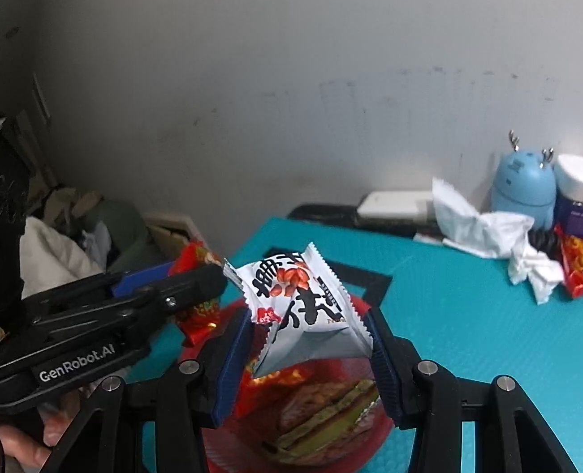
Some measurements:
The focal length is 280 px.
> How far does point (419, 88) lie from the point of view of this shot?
About 0.275 m from the camera.
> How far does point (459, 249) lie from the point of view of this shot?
About 0.275 m from the camera.
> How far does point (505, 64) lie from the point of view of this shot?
About 0.192 m from the camera.
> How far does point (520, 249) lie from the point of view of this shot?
About 0.203 m from the camera.
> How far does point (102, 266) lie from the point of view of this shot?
About 0.883 m from the camera.
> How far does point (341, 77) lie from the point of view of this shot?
About 0.320 m from the camera.
